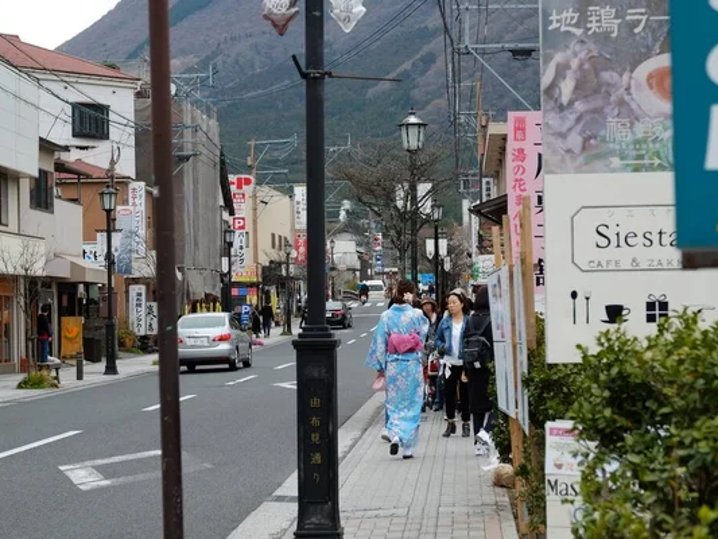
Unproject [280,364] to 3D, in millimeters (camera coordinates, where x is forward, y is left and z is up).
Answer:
(37726, 2345, -2851)

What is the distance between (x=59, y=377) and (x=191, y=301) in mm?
31746

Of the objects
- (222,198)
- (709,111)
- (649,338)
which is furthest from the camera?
(222,198)

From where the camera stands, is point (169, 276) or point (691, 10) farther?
point (169, 276)

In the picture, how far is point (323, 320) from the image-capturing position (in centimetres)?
895

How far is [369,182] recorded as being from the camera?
1685 inches

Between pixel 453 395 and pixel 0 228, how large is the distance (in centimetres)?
2403

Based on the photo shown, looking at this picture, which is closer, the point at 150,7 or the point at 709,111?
the point at 709,111

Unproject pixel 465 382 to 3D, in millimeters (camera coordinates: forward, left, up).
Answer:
(15531, -1313, -1388)

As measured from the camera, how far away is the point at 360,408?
21.9 m

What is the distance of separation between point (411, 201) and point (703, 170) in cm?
3499

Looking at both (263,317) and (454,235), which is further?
(454,235)

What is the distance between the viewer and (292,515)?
36.3 feet

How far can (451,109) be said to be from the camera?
3575cm

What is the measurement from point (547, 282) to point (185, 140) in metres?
59.1

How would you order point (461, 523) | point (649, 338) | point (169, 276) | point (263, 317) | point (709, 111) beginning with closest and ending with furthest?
1. point (709, 111)
2. point (649, 338)
3. point (169, 276)
4. point (461, 523)
5. point (263, 317)

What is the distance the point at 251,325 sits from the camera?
62506 mm

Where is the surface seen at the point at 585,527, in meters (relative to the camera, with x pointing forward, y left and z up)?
(3.75, -0.67, -0.77)

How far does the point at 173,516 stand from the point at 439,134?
49.4m

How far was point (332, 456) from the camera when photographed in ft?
28.3

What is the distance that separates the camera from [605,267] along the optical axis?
20.4 ft

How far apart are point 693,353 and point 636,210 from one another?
2475 millimetres

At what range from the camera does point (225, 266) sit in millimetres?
74853
